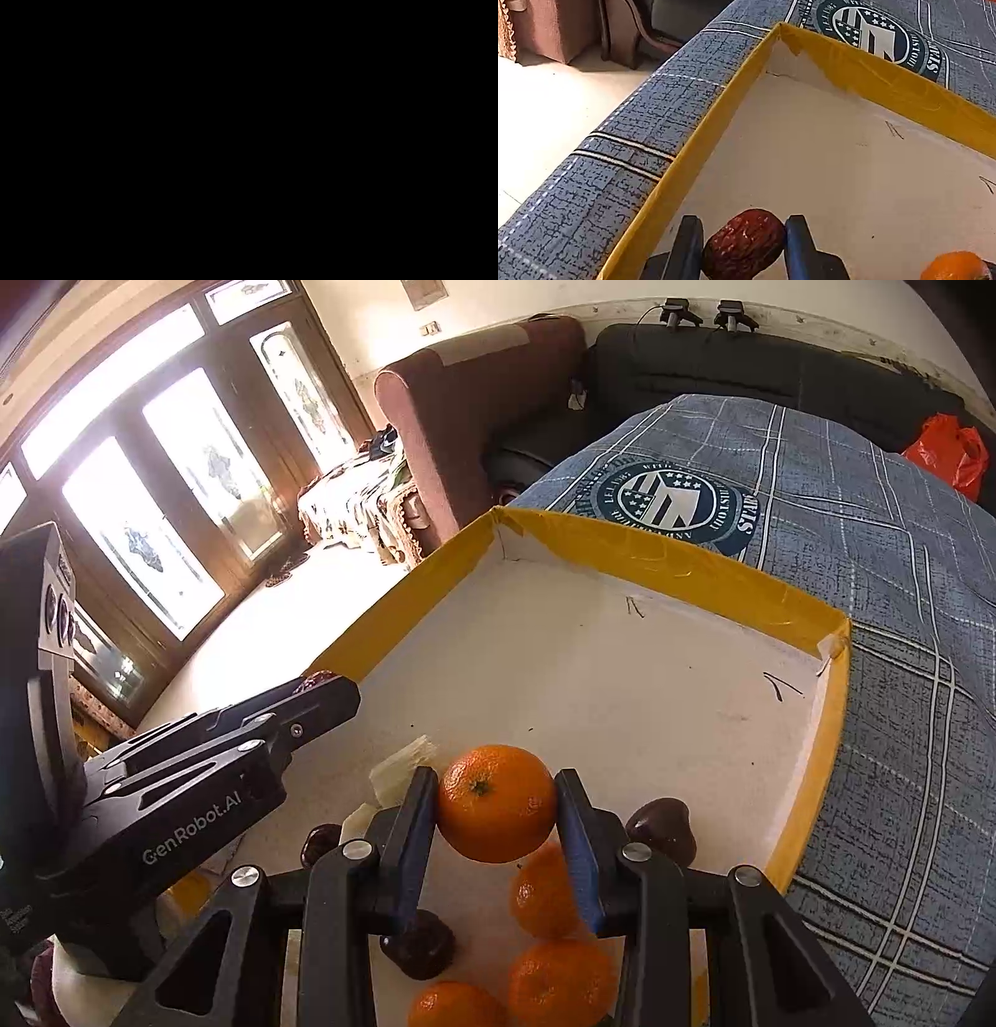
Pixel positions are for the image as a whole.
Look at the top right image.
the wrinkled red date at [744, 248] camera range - 11 centimeters
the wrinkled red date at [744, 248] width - 2 centimeters
